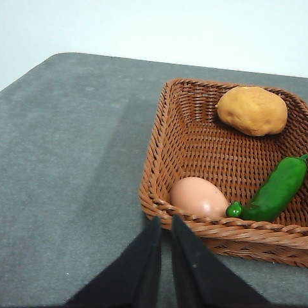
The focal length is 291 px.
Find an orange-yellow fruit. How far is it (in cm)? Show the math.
Location: (251, 111)
Opposite edges: (222, 95), (284, 126)
Apparent size = √((284 − 222)² + (126 − 95)²) = 69 px
Actual size ≈ 9.1 cm
Depth = focal length × actual size ÷ apparent size = 291 × 9.1 ÷ 69 = 38.4 cm
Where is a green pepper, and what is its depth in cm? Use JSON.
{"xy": [274, 189], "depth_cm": 27.5}
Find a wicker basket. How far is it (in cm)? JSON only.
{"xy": [168, 148], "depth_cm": 30.1}
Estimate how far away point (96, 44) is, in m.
0.687
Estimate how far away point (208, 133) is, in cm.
40.7
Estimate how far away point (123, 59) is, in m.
0.698
